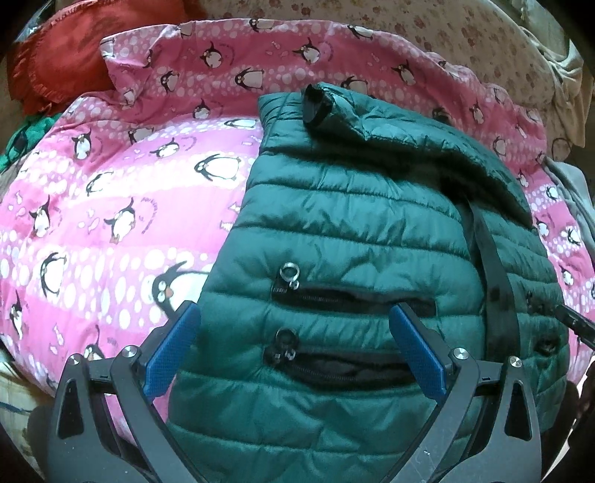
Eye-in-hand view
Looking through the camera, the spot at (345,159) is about 0.21 meters away.
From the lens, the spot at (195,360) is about 0.11 meters away.
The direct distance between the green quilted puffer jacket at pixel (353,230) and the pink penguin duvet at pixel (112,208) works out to 0.25 meters.
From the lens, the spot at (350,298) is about 0.13 meters away.
